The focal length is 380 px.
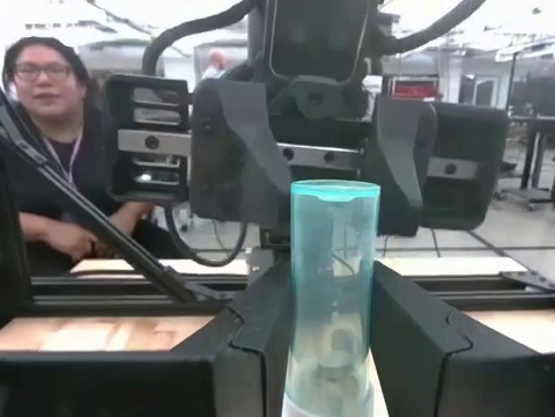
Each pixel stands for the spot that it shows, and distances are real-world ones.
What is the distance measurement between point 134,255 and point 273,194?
36.8 cm

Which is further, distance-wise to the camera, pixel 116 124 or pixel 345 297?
pixel 116 124

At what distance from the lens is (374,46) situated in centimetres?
17.9

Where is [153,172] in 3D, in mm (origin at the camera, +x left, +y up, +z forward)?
(58, 17, 176)

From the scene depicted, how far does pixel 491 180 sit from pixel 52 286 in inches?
21.89

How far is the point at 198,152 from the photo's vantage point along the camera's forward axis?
15.1cm

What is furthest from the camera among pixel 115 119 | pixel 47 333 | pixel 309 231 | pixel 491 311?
pixel 491 311

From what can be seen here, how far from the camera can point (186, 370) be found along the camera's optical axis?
3.5 cm

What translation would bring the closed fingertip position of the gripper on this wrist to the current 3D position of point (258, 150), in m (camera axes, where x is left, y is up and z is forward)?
(0.021, 0.040, 0.027)

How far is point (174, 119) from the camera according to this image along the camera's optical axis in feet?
0.567

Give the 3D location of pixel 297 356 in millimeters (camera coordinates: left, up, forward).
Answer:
(-5, -38, 97)

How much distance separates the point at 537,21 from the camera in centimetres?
375.9

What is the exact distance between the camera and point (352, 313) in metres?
0.092

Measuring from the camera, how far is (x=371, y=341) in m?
0.093

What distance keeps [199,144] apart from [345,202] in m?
0.082

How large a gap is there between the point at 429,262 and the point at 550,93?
14.040 ft

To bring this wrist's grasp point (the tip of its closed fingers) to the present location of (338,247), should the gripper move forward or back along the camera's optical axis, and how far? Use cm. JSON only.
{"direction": "back", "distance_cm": 1.9}

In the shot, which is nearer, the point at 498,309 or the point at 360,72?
the point at 360,72

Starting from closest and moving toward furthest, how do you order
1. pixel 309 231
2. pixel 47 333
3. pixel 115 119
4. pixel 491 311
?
pixel 309 231 < pixel 115 119 < pixel 47 333 < pixel 491 311

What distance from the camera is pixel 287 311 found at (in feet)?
0.278

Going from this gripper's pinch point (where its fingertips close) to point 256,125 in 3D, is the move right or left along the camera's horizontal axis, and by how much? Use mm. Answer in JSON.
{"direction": "left", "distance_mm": 23}

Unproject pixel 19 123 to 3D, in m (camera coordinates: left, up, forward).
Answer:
(0.286, 0.094, 0.422)

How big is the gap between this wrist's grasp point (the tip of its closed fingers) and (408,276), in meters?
0.518

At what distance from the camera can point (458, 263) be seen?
64.8cm

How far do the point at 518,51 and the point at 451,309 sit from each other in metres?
4.798

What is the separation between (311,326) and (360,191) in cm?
3.6

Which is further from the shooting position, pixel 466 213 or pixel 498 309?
pixel 498 309
